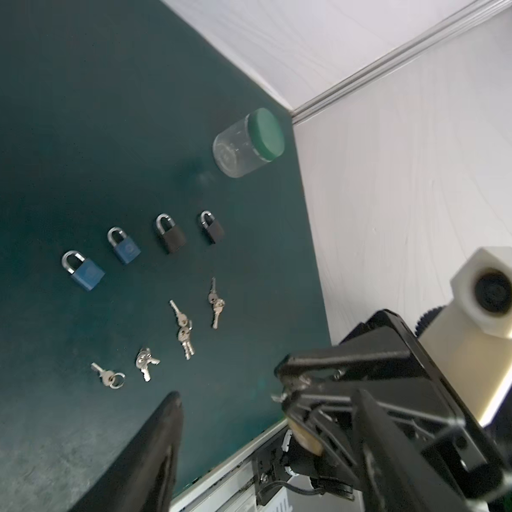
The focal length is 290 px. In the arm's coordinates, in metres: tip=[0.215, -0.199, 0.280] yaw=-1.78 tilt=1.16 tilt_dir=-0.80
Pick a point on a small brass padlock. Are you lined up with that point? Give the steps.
Small brass padlock: pixel (306, 437)
Going straight down, the gripper lands at: (9, 392)
Error right in the image ~ 0.058 m
Error up in the image ~ -0.016 m
Image right, in the arm's axes = (cos(yaw), sin(yaw)) = (cos(-1.78), sin(-1.78)) = (-0.208, -0.978)
Image up, in the arm's axes = (-sin(yaw), cos(yaw)) = (0.978, -0.208)
Move = error right * image right + error up * image up = 0.058 * (-0.208, -0.978) + (-0.016) * (0.978, -0.208) = (-0.028, -0.053) m
Target = tip + move = (0.215, -0.199) + (-0.028, -0.053) = (0.187, -0.252) m
Distance to move = sqrt((-0.028)**2 + (-0.053)**2) = 0.060 m
Lined up (within 0.02 m)? 0.060 >= 0.02, so no
